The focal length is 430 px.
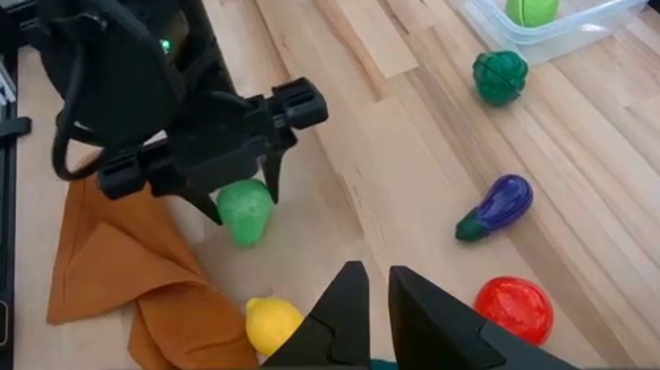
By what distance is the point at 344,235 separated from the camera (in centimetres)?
39.0

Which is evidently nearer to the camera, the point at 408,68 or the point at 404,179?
the point at 404,179

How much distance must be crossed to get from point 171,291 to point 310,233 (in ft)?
0.426

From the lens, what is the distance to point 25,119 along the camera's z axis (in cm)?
52.9

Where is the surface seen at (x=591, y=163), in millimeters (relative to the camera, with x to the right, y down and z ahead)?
(238, -20, 390)

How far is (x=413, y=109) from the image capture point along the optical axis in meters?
0.453

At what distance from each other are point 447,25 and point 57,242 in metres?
0.487

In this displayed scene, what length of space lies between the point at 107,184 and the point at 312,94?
166 mm

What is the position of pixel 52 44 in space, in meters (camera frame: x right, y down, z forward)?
(-0.133, -0.067, 0.208)

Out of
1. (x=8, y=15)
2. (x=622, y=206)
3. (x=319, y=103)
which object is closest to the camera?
(x=319, y=103)

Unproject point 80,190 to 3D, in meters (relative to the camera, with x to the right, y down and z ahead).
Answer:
(-0.241, 0.006, 0.413)

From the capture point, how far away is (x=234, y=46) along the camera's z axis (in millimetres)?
547

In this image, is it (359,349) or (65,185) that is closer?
(359,349)

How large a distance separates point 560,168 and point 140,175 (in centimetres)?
35.8

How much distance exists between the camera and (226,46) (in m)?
0.549

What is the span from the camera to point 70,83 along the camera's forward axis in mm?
214

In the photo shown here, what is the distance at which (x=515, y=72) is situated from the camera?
0.408 meters

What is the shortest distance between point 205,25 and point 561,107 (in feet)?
1.114

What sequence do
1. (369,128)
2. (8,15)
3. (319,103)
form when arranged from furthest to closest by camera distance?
(8,15) > (369,128) > (319,103)

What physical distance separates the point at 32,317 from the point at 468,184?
0.426 metres

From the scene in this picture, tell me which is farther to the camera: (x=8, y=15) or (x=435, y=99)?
(x=8, y=15)

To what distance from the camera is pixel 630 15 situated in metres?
0.439

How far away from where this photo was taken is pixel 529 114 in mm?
427
